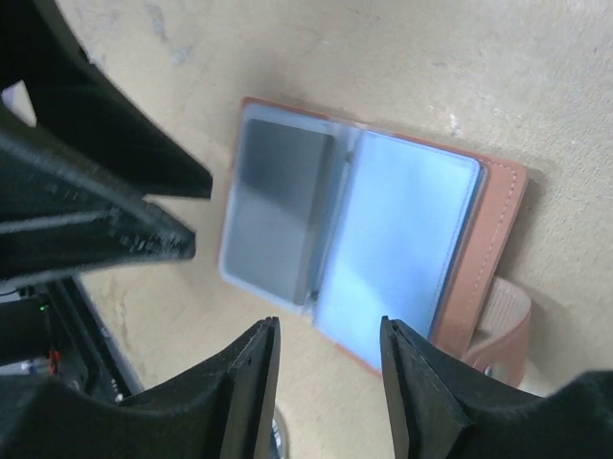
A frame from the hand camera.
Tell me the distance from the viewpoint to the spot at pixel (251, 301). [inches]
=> 10.0
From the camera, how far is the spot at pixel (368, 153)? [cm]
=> 17.5
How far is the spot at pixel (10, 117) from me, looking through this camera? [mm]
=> 138
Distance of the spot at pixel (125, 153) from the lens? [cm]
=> 20.5
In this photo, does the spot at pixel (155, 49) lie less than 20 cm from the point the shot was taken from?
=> No.
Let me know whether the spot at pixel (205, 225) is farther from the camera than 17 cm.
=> Yes.
